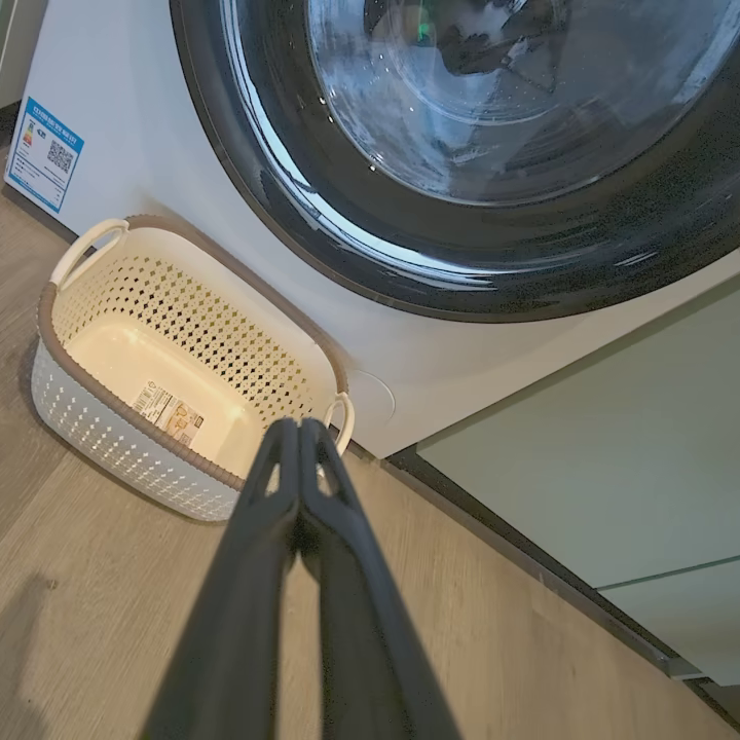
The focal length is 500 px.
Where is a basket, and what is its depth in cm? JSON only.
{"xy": [185, 358], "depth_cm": 61.6}
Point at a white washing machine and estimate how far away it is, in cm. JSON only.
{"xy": [491, 171], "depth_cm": 41.4}
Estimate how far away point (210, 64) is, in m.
0.39
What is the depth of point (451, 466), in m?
0.68
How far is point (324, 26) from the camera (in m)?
0.39
